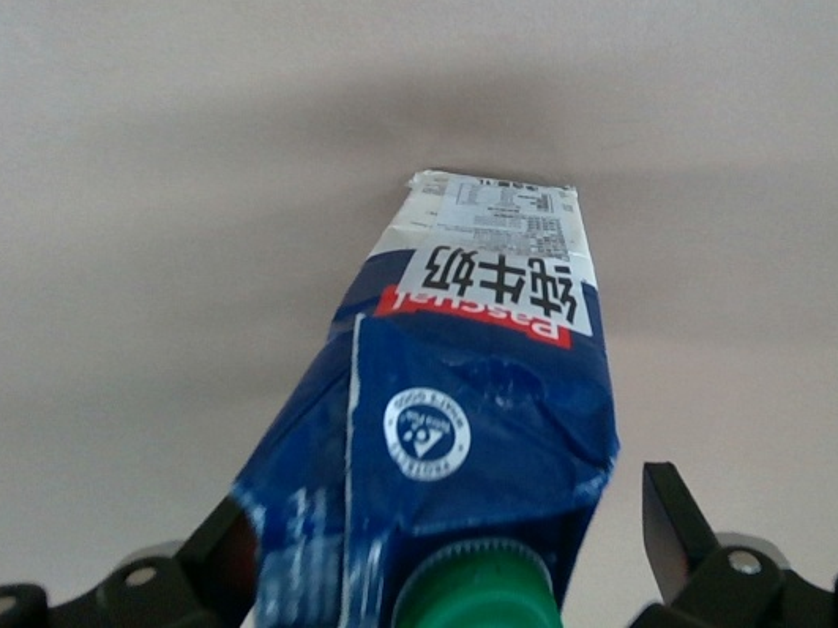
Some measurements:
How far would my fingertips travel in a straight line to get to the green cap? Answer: About 6 centimeters straight-line.
